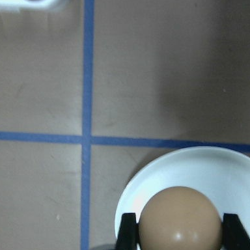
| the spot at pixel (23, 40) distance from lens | 28 centimeters |
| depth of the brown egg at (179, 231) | 13 centimeters |
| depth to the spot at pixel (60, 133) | 29 centimeters |
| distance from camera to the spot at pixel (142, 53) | 27 centimeters |
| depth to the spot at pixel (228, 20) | 25 centimeters |
